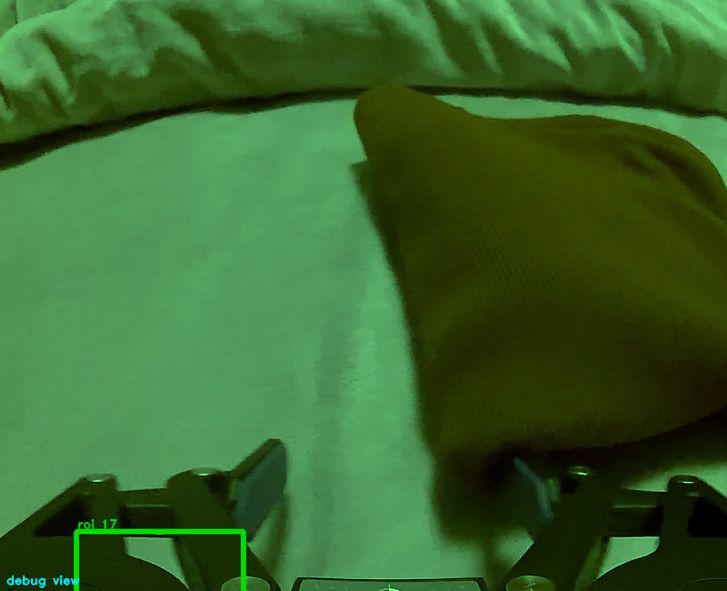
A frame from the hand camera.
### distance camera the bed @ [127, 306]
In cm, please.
24.5 centimetres

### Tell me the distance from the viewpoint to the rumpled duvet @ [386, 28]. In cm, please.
37.7 centimetres

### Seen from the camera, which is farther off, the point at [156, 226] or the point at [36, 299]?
The point at [156, 226]

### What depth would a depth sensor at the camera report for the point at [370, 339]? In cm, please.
22.0 centimetres

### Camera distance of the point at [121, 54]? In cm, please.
37.4 centimetres

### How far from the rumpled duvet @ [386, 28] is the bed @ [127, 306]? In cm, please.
31.2 centimetres

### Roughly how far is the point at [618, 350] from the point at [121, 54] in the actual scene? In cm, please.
46.4 centimetres

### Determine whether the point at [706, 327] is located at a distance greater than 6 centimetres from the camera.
Yes

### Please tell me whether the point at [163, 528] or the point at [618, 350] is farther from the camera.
The point at [618, 350]

